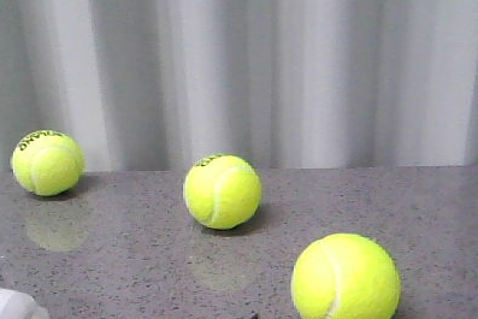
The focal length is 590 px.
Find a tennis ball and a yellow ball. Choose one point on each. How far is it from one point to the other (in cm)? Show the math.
Tennis ball: at (344, 285), depth ≈ 35.0 cm
Yellow ball: at (222, 184), depth ≈ 50.2 cm
Gap in the image plane ≈ 10.2 cm
Depth gap = 50.2 - 35.0 = 15.2 cm
Distance = √(gap in the image plane² + depth gap²) = √(10.2² + 15.2²) = 18.3 cm
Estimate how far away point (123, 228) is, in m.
0.551
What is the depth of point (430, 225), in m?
0.532
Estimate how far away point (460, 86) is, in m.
0.634
